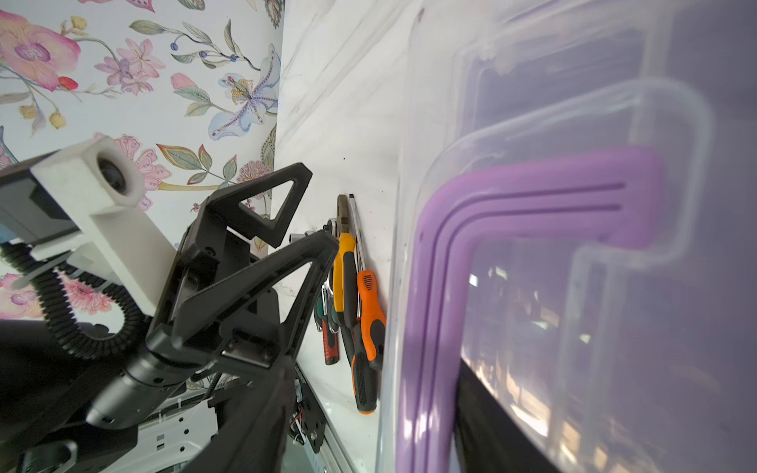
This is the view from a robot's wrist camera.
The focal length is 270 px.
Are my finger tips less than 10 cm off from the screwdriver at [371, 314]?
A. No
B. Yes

A. No

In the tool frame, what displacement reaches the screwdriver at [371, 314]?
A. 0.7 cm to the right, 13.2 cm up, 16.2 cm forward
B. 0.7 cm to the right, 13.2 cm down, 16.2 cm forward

B. 0.7 cm to the right, 13.2 cm down, 16.2 cm forward

